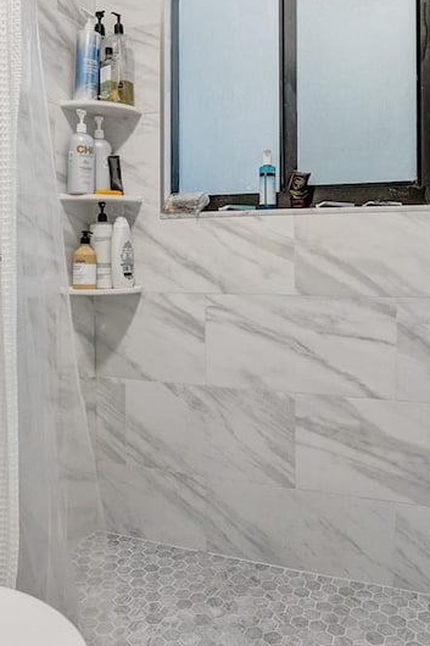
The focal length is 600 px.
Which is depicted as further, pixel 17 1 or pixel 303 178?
pixel 303 178

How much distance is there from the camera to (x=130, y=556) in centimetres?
204

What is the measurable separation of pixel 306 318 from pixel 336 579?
78 centimetres

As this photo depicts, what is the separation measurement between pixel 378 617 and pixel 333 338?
751 mm

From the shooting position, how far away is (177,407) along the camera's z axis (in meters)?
2.07

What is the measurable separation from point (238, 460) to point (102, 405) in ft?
1.74

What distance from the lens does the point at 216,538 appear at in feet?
6.73

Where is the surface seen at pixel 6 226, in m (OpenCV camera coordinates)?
(-0.45, -0.21, 1.30)

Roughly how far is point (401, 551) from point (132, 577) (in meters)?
0.80

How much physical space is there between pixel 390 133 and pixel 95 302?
1152 mm

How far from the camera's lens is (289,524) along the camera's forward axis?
1.95 meters

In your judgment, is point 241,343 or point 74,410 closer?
point 74,410

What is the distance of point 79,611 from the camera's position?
5.64ft

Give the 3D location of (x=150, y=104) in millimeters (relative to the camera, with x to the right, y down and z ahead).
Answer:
(-221, -752, 1994)

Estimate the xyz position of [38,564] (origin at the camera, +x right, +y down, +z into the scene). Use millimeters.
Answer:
(-397, 538, 1440)

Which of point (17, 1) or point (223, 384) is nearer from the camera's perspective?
point (17, 1)

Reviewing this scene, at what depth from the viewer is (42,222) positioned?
132cm

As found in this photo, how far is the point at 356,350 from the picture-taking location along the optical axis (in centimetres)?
181

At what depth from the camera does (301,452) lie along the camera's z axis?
1907 mm

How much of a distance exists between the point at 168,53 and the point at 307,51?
49cm

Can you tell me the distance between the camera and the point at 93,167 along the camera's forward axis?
1966mm
